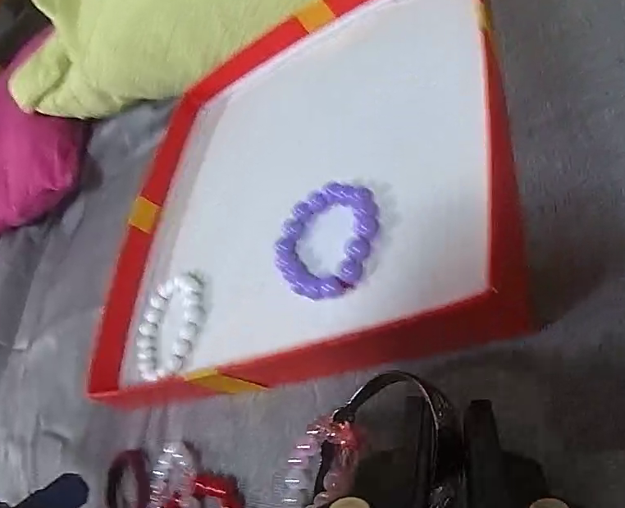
Q: I'd like the distance from the camera to point (x=120, y=29).
a) 63 centimeters
b) 28 centimeters
c) 94 centimeters
d) 42 centimeters
A: d)
Q: depth check: point (x=435, y=330) beyond point (x=211, y=217)?
a) No
b) Yes
A: a)
Q: Along the viewing direction, how far away is point (x=449, y=484)?
a) 13 centimeters
b) 20 centimeters
A: a)
Q: Could you estimate how far point (x=312, y=85) is from the camera?
a) 65 centimeters
b) 133 centimeters
c) 32 centimeters
A: c)
Q: What's the as-the-crow-flies distance from point (x=312, y=85) to point (x=52, y=305)?
a) 17 centimeters
b) 11 centimeters
c) 26 centimeters
d) 40 centimeters
A: d)
Q: How far back from the lens is point (x=52, y=305)?
a) 53 centimeters
b) 26 centimeters
A: a)
Q: Give me the range from the camera to point (x=69, y=161).
a) 114 centimeters
b) 31 centimeters
c) 217 centimeters
d) 60 centimeters
A: d)
Q: Point (x=69, y=161) is how far from point (x=120, y=29)?
a) 182 centimeters
b) 92 centimeters
c) 24 centimeters
d) 47 centimeters
A: c)
